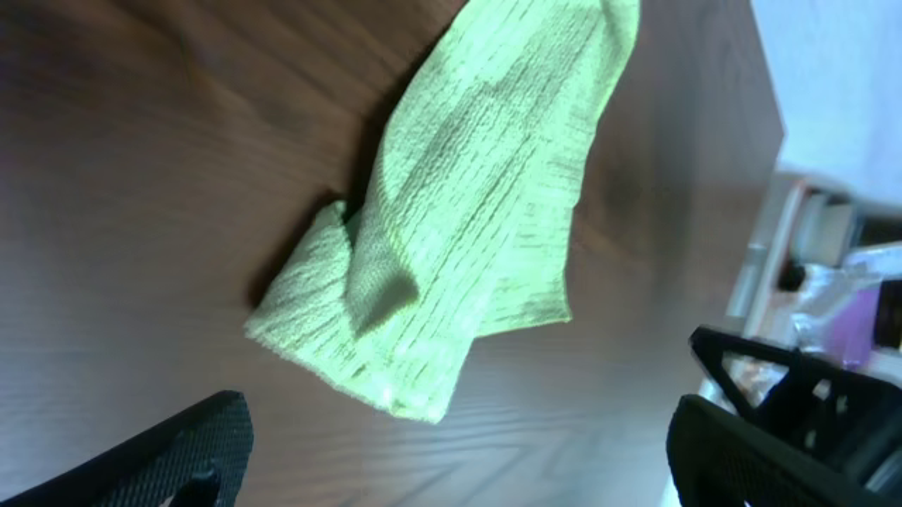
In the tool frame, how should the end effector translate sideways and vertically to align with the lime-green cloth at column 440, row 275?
0.7 cm left; 4.0 cm down

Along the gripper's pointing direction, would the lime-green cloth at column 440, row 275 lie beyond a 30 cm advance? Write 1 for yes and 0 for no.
0

